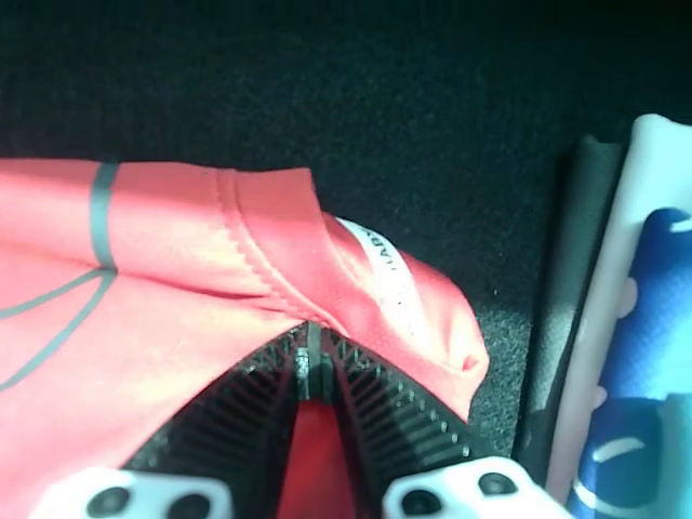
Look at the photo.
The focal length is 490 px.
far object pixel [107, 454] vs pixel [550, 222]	pixel [550, 222]
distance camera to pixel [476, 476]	3.1 inches
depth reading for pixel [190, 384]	4.6 inches
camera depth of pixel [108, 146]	5.1 inches
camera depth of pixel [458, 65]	5.3 inches
